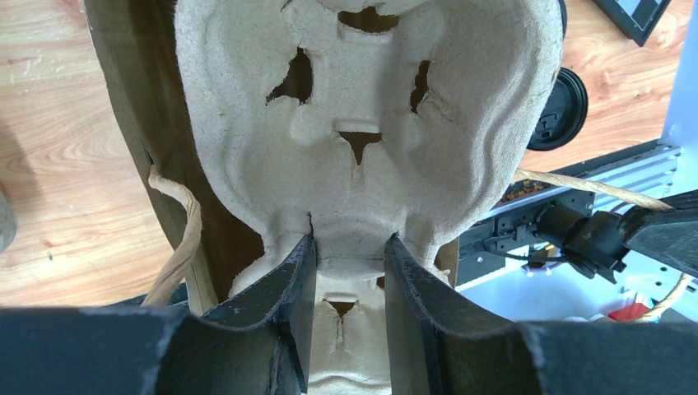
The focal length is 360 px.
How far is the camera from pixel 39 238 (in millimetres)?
344

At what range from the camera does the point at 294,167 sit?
132mm

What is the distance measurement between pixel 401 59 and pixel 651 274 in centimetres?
46.6

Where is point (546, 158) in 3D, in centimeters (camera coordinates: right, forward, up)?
(28.9, 53.6, 6.4)

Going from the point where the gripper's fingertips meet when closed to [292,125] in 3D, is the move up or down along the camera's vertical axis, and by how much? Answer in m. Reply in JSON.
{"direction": "up", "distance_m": 0.045}

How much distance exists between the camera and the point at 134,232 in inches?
14.68

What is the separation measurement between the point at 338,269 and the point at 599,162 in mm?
614

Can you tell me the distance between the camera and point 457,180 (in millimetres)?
125

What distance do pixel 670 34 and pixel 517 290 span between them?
46.1 cm

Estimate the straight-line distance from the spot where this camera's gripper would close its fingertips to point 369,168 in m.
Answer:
0.033

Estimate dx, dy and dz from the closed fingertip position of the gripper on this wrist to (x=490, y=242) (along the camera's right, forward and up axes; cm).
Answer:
(21.1, 40.3, -4.7)

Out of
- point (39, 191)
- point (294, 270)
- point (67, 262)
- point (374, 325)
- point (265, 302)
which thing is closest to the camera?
point (265, 302)

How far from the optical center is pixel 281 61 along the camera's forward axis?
0.379 ft

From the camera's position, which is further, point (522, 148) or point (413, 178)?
point (413, 178)

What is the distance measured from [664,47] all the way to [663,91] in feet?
0.244

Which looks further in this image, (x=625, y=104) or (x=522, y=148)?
(x=625, y=104)

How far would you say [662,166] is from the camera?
648 mm

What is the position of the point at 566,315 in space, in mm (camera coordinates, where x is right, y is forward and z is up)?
(430, 719, -234)

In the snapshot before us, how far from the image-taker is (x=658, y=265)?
411mm

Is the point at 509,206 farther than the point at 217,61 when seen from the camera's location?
Yes

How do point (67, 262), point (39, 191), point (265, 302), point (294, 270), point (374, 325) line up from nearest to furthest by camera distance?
1. point (265, 302)
2. point (294, 270)
3. point (374, 325)
4. point (39, 191)
5. point (67, 262)

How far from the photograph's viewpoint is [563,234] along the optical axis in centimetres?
52.4

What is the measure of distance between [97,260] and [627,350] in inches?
17.79

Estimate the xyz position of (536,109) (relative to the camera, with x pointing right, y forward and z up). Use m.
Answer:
(0.053, 0.104, 0.027)

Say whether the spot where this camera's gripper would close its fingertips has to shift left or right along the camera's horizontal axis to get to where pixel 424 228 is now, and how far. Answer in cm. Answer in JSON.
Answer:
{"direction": "right", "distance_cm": 2.8}

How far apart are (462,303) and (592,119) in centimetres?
59.1

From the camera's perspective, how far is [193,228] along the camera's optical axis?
11.6 centimetres
